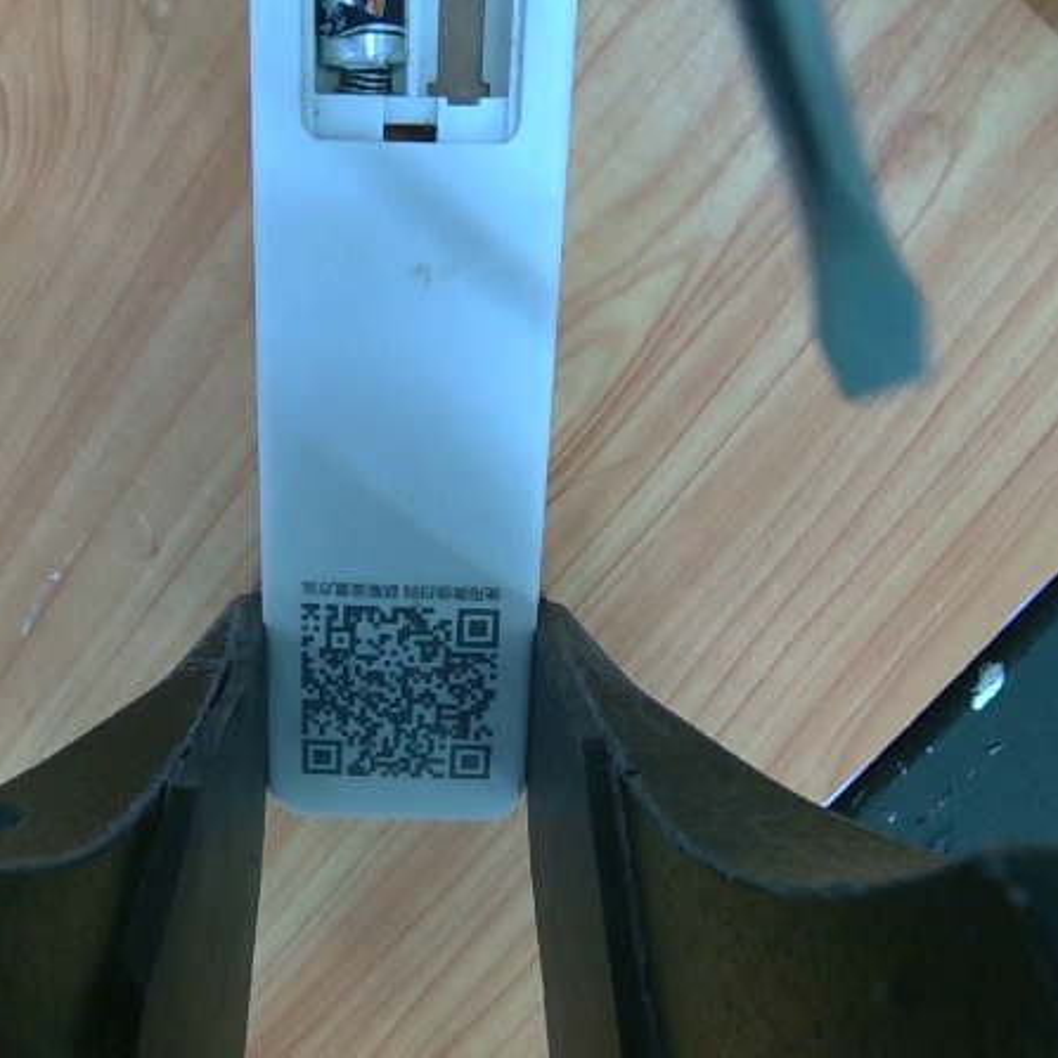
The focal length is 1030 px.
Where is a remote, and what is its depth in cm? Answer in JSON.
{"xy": [410, 396], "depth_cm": 12.1}
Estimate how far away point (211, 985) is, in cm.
8.6
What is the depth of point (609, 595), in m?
0.149
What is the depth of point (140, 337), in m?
0.141
